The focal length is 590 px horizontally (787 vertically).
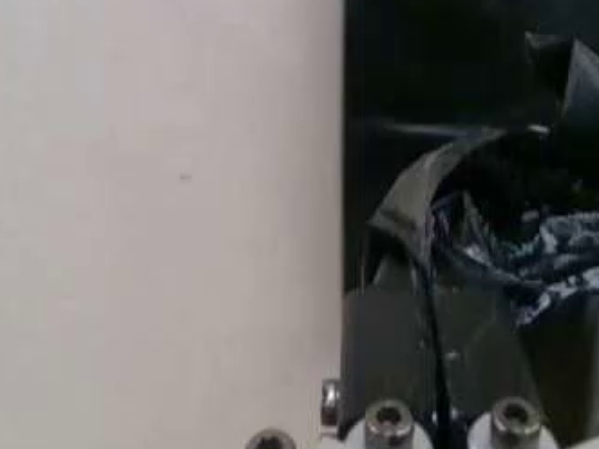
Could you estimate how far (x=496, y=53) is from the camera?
38.1 centimetres

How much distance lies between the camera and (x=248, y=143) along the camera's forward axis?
0.422 meters

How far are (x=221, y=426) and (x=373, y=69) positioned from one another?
0.820ft

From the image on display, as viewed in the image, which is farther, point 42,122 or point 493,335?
point 42,122

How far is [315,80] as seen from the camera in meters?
0.414

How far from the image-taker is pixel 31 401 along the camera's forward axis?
46.3 centimetres

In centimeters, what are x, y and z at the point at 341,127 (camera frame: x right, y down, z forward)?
(3.1, -5.2, 42.4)

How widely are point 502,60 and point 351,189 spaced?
0.120 m

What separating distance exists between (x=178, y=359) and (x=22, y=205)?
5.35 inches

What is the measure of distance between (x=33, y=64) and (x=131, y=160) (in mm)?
73

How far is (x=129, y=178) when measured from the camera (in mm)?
422

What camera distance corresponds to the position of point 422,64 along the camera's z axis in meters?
0.383

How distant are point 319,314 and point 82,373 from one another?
183 millimetres

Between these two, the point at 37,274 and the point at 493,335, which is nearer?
the point at 493,335

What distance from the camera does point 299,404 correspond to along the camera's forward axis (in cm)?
48.3

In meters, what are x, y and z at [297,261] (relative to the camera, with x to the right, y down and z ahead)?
(0.000, 0.022, 0.450)

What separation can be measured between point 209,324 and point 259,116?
5.04 inches

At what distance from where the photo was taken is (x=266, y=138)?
1.386ft

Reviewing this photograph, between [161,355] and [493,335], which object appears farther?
[161,355]

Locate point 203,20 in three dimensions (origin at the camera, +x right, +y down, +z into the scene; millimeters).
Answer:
(-61, -99, 397)

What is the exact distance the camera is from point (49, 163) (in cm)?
41.4
